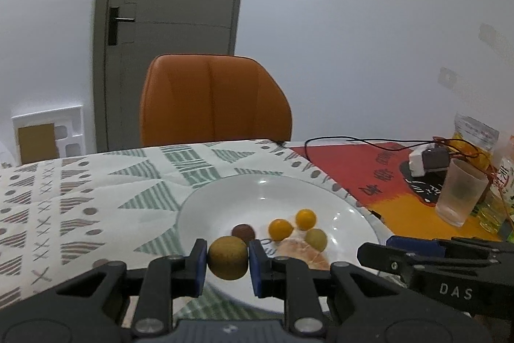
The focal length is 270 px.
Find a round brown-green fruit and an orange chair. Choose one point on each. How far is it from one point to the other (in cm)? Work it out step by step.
Round brown-green fruit: pixel (227, 257), depth ≈ 13.1 cm
Orange chair: pixel (214, 102), depth ≈ 77.8 cm
Gap across the image ≈ 27.4 cm
Depth gap = 77.8 - 13.1 = 64.7 cm
Total distance = √(gap across the image² + depth gap²) = √(27.4² + 64.7²) = 70.3 cm
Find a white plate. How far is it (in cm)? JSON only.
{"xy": [268, 189], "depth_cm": 33.4}
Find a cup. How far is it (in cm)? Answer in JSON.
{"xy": [459, 193], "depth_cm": 33.7}
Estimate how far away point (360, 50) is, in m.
0.833
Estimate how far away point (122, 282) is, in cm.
8.5
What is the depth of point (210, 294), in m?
0.221
